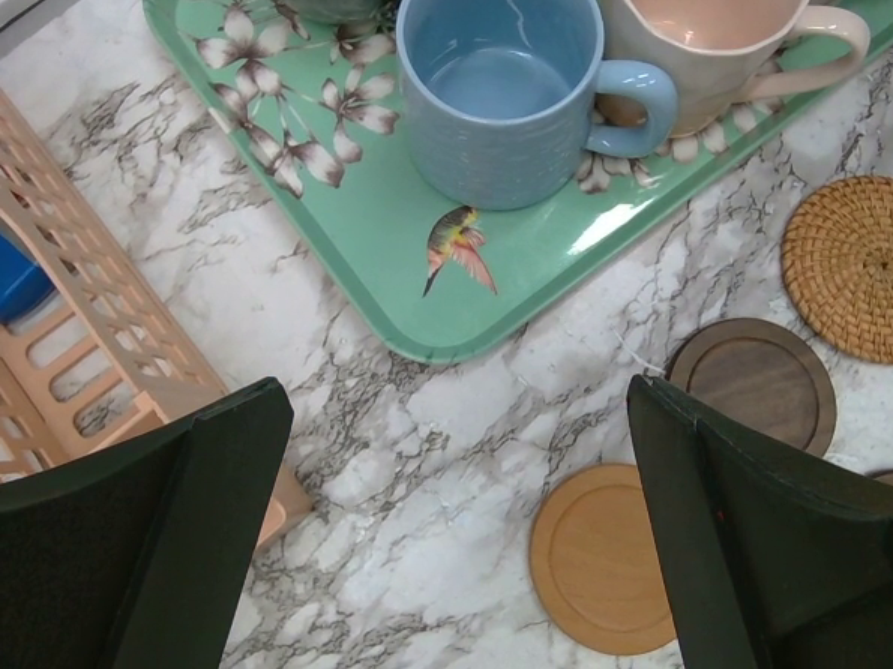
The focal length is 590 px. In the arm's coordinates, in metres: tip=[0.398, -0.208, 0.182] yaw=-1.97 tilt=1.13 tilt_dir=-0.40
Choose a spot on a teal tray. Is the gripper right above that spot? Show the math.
Teal tray: pixel (302, 92)
Where the gripper would land: (472, 431)
Gap right in the picture ≈ -0.099 m
Gap up in the picture ≈ 0.195 m
Picture right, in the arm's axes = (cos(yaw), sin(yaw)) = (cos(-1.97), sin(-1.97)) = (-0.389, -0.921)
Picture up, in the arm's axes = (-sin(yaw), cos(yaw)) = (0.921, -0.389)
Move = gap right × picture right + gap up × picture up = -0.099 × (-0.389, -0.921) + 0.195 × (0.921, -0.389) = (0.218, 0.015) m
Target = tip + move = (0.398, -0.208) + (0.218, 0.015) = (0.616, -0.193) m
Length of the move = √(0.218² + 0.015²) = 0.219 m
Lined up (within 0.02 m)? 0.219 ≥ 0.02, so no
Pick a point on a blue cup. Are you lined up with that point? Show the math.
Blue cup: pixel (499, 24)
Where the gripper would land: (472, 431)
Gap right in the picture ≈ 0.015 m
Gap up in the picture ≈ 0.206 m
Picture right, in the arm's axes = (cos(yaw), sin(yaw)) = (cos(-1.97), sin(-1.97)) = (-0.389, -0.921)
Picture up, in the arm's axes = (-sin(yaw), cos(yaw)) = (0.921, -0.389)
Move = gap right × picture right + gap up × picture up = 0.015 × (-0.389, -0.921) + 0.206 × (0.921, -0.389) = (0.184, -0.094) m
Target = tip + move = (0.398, -0.208) + (0.184, -0.094) = (0.582, -0.302) m
Length of the move = √(0.184² + (-0.094)²) = 0.207 m
Lined up (within 0.02 m)? 0.207 ≥ 0.02, so no
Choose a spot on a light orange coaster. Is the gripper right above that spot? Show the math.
Light orange coaster: pixel (595, 567)
Where the gripper would land: (472, 431)
Gap right in the picture ≈ 0.060 m
Gap up in the picture ≈ -0.067 m
Picture right, in the arm's axes = (cos(yaw), sin(yaw)) = (cos(-1.97), sin(-1.97)) = (-0.389, -0.921)
Picture up, in the arm's axes = (-sin(yaw), cos(yaw)) = (0.921, -0.389)
Move = gap right × picture right + gap up × picture up = 0.060 × (-0.389, -0.921) + (-0.067) × (0.921, -0.389) = (-0.085, -0.029) m
Target = tip + move = (0.398, -0.208) + (-0.085, -0.029) = (0.313, -0.237) m
Length of the move = √((-0.085)² + (-0.029)²) = 0.090 m
Lined up (within 0.02 m)? 0.090 ≥ 0.02, so no
